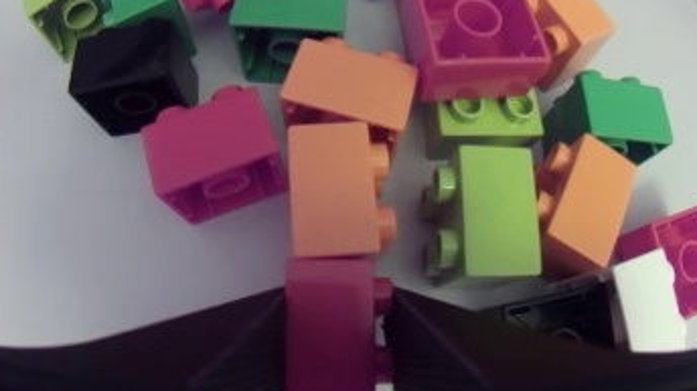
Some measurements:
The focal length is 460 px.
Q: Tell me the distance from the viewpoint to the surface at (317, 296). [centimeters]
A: Roughly 9.5 centimeters from the viewpoint.
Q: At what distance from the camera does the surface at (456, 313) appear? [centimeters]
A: Approximately 7.6 centimeters.
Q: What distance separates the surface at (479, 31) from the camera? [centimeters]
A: I'd estimate 11.6 centimeters.
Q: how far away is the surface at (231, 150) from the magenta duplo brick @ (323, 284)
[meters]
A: roughly 0.038 meters
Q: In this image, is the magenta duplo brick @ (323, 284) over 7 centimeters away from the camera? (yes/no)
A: Yes.
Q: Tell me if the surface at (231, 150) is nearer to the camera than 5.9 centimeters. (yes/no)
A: No.
